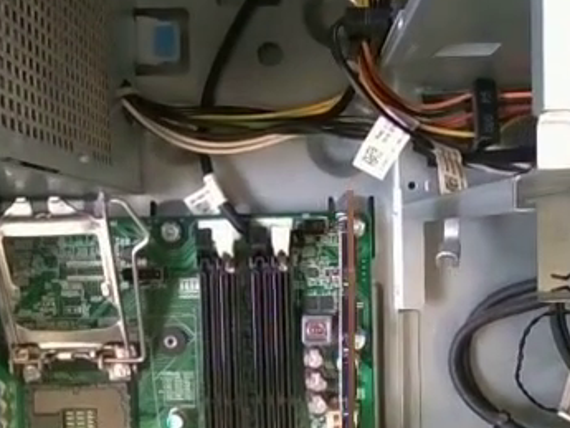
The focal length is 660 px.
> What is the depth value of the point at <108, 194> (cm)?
23.7
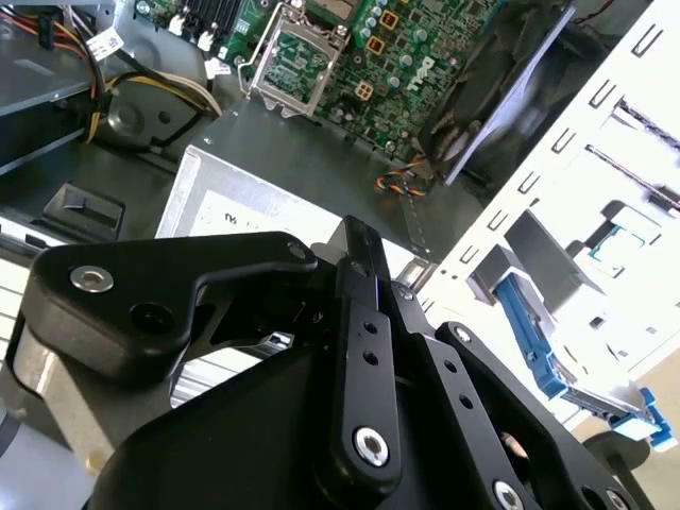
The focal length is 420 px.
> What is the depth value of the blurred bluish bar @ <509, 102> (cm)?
18.8
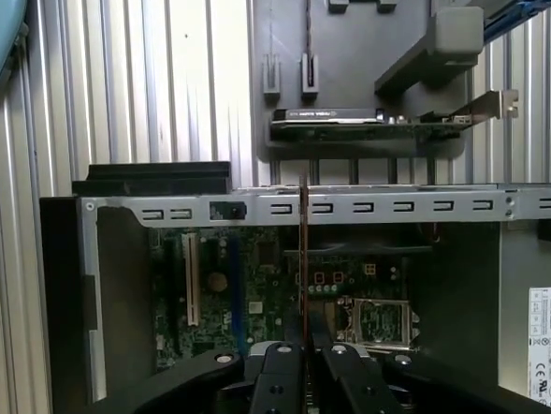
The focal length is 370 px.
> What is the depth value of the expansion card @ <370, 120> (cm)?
28.8
